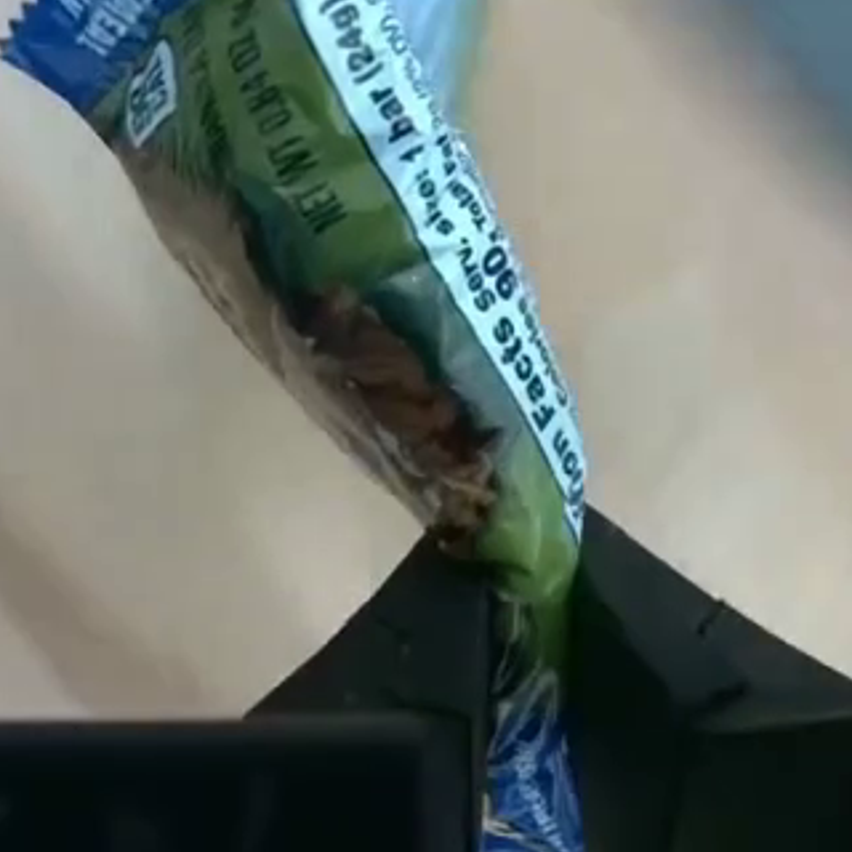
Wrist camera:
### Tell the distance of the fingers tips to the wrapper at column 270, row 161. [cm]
5.9cm from the fingertips.

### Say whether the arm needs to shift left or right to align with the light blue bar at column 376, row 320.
I'd say left.

